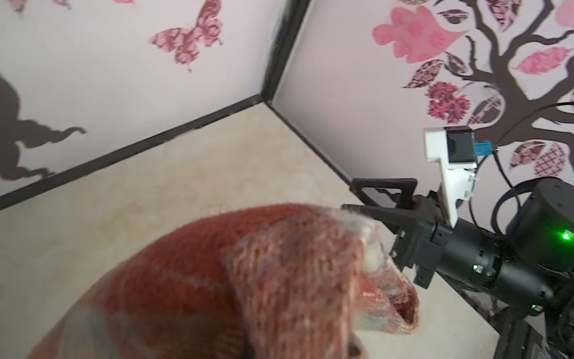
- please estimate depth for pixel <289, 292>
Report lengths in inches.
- About 3.0 in.
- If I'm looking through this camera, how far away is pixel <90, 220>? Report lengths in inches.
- About 23.5 in.
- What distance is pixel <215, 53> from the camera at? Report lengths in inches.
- About 30.3 in.
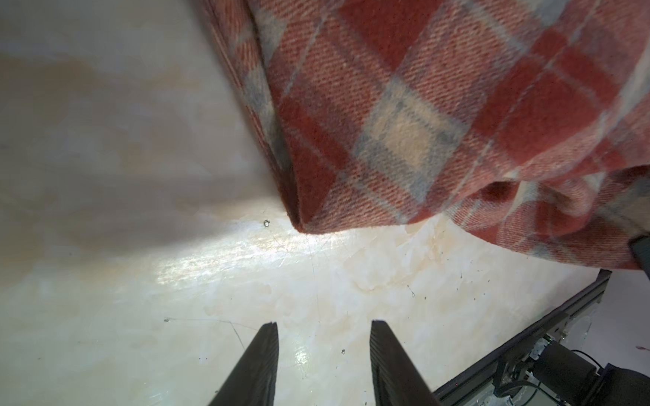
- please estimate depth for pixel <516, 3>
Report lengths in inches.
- About 4.1 in.
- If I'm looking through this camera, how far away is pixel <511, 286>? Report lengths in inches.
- About 12.6 in.
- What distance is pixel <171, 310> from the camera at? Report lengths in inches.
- About 5.0 in.
